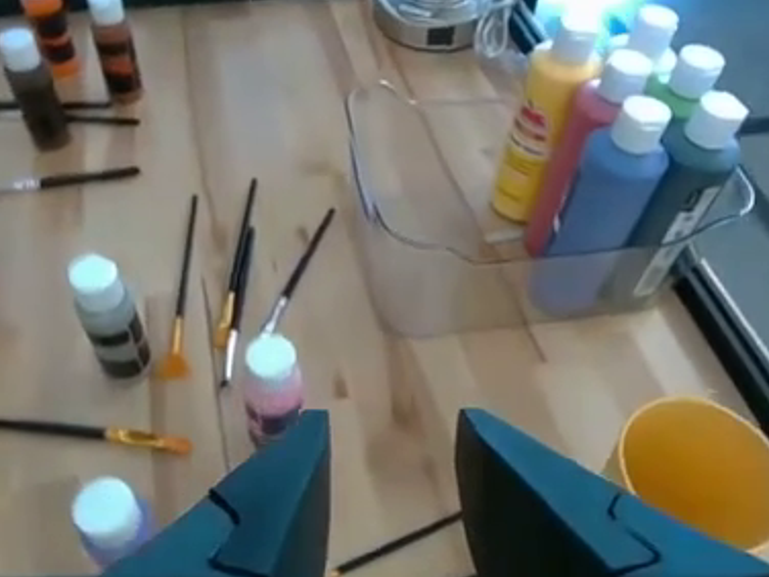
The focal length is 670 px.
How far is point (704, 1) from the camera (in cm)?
252.1
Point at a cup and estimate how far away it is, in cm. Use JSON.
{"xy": [696, 461], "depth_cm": 35.5}
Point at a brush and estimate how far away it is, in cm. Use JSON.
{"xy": [123, 436], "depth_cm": 42.1}
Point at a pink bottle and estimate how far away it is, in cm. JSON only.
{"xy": [626, 70], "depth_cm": 40.1}
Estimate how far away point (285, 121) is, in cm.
62.0
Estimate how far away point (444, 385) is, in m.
0.459
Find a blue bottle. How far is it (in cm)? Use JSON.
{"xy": [622, 162], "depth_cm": 38.9}
